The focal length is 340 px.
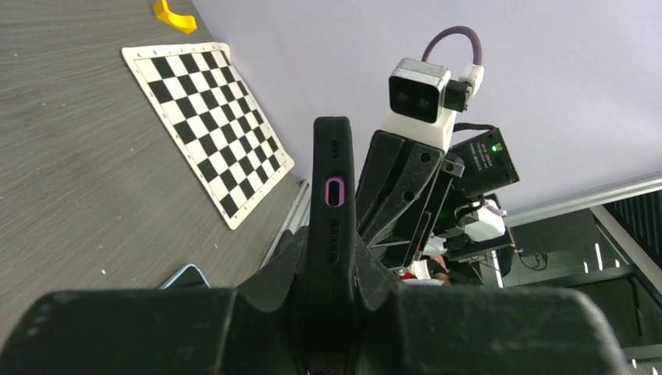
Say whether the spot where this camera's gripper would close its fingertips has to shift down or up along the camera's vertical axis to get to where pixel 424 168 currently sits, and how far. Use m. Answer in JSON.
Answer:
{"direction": "up", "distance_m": 0.033}

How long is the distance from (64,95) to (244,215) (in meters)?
0.332

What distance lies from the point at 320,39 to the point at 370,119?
0.216m

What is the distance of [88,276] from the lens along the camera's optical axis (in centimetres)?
36.9

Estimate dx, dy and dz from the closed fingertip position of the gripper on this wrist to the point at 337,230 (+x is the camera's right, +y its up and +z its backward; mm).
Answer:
(5, 7, 58)

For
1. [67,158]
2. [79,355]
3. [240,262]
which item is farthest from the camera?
[240,262]

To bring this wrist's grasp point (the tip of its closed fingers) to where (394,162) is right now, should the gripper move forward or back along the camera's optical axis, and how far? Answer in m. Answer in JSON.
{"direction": "forward", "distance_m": 0.107}

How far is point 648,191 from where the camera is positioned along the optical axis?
772mm

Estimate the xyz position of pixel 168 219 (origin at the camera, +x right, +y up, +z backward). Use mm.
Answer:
(-237, -45, -488)

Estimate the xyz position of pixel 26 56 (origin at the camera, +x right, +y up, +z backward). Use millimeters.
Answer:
(-350, 151, -383)

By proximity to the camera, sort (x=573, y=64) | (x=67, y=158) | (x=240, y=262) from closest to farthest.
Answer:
(x=67, y=158)
(x=240, y=262)
(x=573, y=64)

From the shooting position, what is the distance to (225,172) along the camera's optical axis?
2.090 feet

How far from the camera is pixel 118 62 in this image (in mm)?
495

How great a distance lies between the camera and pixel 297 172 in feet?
3.006

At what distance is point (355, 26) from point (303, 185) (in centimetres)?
41.0

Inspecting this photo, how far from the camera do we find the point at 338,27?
0.729 meters

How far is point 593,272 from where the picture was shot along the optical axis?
432.1cm

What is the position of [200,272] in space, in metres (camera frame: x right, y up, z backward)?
(-0.193, -0.124, -0.497)

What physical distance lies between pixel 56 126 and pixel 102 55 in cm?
14.6

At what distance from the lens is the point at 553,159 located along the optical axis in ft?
2.577

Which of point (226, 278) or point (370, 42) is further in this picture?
point (370, 42)

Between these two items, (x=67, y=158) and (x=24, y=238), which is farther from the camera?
(x=67, y=158)

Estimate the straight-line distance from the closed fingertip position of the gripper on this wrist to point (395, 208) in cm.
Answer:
10.8

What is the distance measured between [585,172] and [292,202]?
2.298 ft

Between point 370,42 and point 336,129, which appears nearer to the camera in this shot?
point 336,129

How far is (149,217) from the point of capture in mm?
461

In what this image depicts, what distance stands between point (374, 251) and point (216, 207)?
40.0 centimetres
